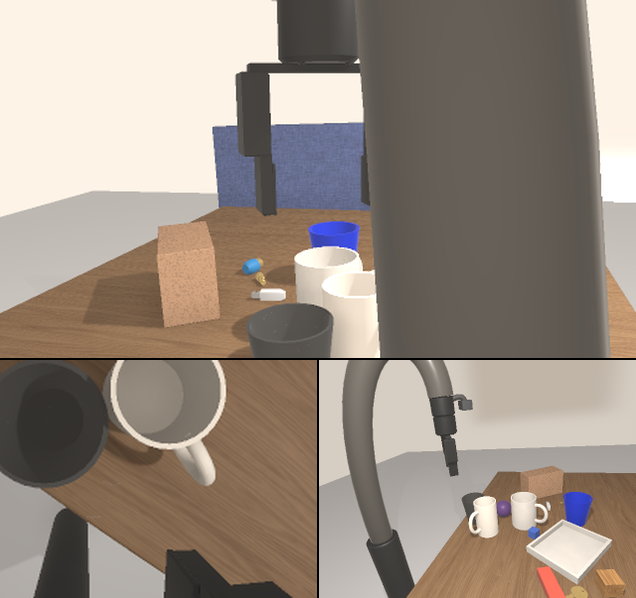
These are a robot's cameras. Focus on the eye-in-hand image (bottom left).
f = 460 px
The estimated depth of point (314, 548) from the camera is 39.4 cm.
Along the camera's viewing axis, the cup near (43, 422) is 33.7 cm out.
Point (110, 459) is at a depth of 35.3 cm.
